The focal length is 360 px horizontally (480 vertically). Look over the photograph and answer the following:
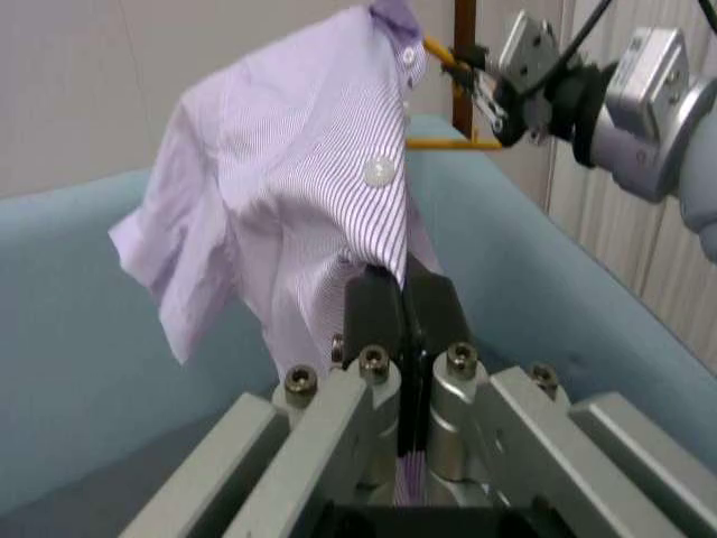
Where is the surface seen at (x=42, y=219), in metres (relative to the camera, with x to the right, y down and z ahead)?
(-0.497, -0.063, 0.571)

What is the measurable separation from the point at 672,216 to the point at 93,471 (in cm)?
130.8

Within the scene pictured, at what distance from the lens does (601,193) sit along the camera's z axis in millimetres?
943

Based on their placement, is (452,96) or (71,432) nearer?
(71,432)

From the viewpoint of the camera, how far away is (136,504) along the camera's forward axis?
0.636m

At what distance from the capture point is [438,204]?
863 mm

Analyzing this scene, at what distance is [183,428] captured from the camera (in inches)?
29.91

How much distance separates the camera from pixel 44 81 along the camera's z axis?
0.584 m

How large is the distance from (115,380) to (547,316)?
0.804m

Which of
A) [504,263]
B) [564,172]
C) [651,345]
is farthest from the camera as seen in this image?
[564,172]

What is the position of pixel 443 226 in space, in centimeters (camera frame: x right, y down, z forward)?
(20.8, -8.0, 86.7)

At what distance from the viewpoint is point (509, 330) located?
74.3cm

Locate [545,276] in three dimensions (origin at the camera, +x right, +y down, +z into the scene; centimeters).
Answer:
(33.9, 0.6, 65.1)

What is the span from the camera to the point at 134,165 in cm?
67.3

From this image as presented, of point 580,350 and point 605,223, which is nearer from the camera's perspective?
point 580,350

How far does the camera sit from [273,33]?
2.335 ft

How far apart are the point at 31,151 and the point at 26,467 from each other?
0.420 metres

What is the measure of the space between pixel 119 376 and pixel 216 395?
184 millimetres

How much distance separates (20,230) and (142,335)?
0.716 ft

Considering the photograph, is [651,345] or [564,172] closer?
[651,345]

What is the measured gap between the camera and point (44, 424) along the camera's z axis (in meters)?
0.645

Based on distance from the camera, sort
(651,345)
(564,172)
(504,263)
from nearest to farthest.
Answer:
(651,345) → (504,263) → (564,172)

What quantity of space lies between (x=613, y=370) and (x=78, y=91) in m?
0.934
